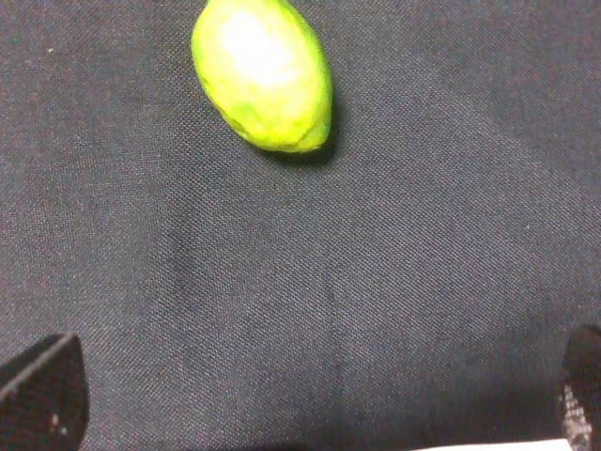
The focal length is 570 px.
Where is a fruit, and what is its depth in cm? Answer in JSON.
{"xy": [264, 74], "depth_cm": 26.3}
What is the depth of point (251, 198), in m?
0.32
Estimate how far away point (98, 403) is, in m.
0.31
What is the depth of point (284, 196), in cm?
32.5
